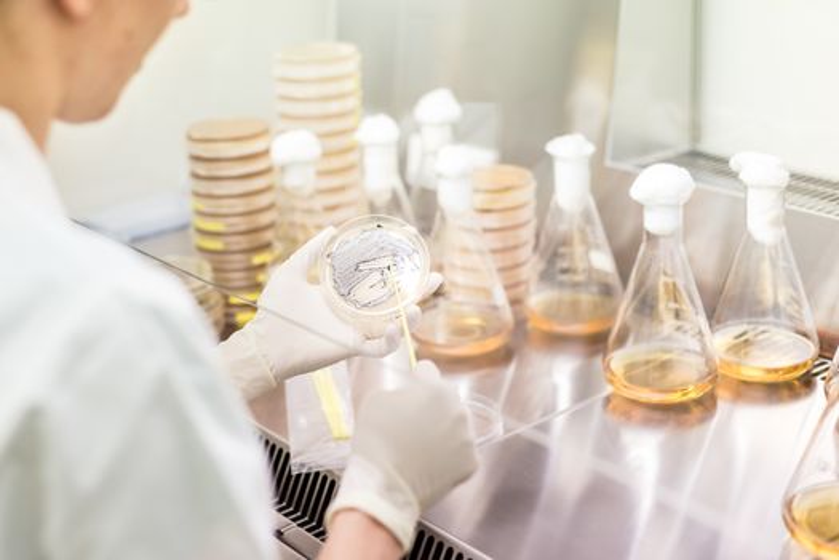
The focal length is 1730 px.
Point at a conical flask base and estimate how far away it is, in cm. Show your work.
Position in the image: (659, 373)
Edges: (606, 370), (715, 378)
Span in the image = sqrt((715 - 606)^2 + (378 - 370)^2) = 109 px
Real span ≈ 9.3 cm
Distance = focal length * real span / span in the image = 1730 * 9.3 / 109 = 147.6 cm
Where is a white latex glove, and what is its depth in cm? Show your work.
Position in the image: (301, 328)
Edges: (224, 360), (437, 274)
Span in the image = sqrt((437 - 224)^2 + (360 - 274)^2) = 230 px
Real span ≈ 18.0 cm
Distance = focal length * real span / span in the image = 1730 * 18.0 / 230 = 135.4 cm
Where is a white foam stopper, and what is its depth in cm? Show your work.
Position in the image: (763, 194)
Edges: (756, 152), (771, 244)
Span in the image = sqrt((771 - 756)^2 + (244 - 152)^2) = 93 px
Real span ≈ 7.8 cm
Distance = focal length * real span / span in the image = 1730 * 7.8 / 93 = 145.1 cm
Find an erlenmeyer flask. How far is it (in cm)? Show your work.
Position in the image: (662, 304)
Edges: (659, 400), (662, 164)
Span in the image = sqrt((662 - 659)^2 + (400 - 164)^2) = 236 px
Real span ≈ 20.4 cm
Distance = focal length * real span / span in the image = 1730 * 20.4 / 236 = 149.5 cm
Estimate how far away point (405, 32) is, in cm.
187.0
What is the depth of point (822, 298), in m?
1.527
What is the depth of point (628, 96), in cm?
165.5
